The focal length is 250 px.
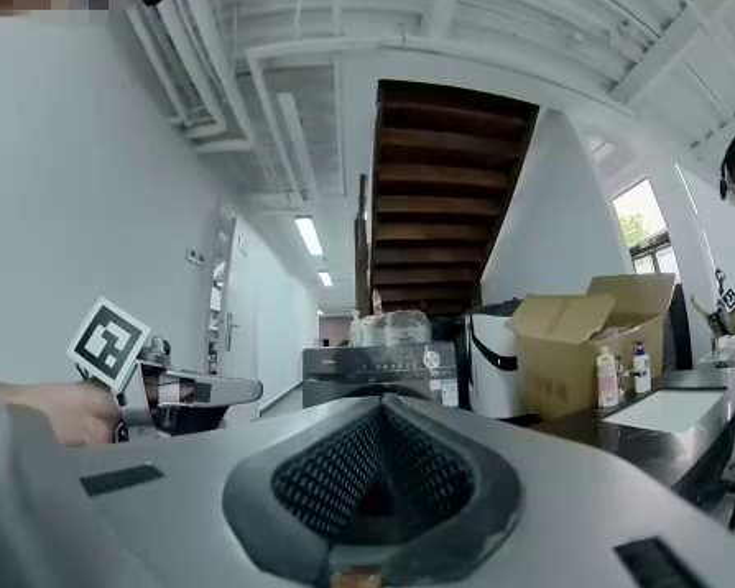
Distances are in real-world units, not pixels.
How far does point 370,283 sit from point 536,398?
5.865 ft

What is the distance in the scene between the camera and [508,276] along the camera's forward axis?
7.142 ft

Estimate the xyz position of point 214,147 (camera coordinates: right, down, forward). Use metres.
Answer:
(-1.124, -1.040, 1.480)

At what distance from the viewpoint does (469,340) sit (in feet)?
6.073

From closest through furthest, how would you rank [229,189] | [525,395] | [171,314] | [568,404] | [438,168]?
[568,404]
[525,395]
[171,314]
[438,168]
[229,189]

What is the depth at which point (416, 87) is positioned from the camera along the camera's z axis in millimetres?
1377

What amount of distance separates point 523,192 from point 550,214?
1.211 ft

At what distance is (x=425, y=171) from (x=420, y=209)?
31.5cm

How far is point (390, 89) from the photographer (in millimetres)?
1384

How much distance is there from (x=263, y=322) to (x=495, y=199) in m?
2.936

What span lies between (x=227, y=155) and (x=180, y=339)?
5.239 ft

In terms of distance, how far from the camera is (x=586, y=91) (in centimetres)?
102.3

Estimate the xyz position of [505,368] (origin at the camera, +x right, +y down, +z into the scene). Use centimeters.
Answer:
(92.0, 51.7, 151.1)

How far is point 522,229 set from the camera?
1914 millimetres

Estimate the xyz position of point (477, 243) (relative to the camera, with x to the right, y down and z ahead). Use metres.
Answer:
(1.141, -0.512, 2.398)

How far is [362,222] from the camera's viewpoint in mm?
2664

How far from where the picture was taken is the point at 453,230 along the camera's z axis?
2.199 meters

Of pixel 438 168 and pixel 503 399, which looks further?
pixel 438 168

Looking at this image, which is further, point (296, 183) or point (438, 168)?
point (296, 183)

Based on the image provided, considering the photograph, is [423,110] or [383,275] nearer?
[423,110]

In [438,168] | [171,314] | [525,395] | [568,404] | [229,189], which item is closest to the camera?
[568,404]

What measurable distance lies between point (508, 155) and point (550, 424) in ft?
6.315

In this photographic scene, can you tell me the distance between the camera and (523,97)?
1.203 meters
